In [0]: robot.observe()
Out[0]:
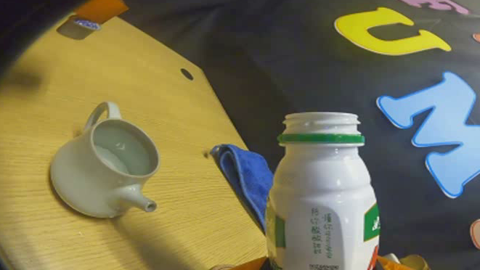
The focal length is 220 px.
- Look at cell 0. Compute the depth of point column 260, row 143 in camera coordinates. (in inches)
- 23.4 inches
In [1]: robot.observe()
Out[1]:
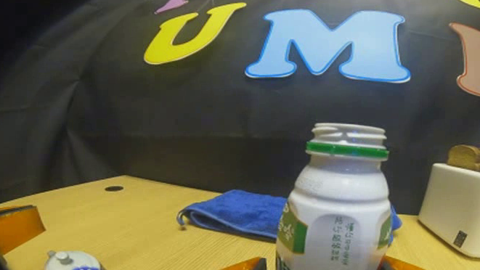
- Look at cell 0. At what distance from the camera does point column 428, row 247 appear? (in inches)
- 12.9 inches
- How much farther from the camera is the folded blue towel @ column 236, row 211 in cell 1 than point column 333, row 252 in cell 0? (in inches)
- 10.0 inches
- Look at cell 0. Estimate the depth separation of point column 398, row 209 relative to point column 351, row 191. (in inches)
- 12.3 inches
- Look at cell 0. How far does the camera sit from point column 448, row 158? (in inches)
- 14.0 inches
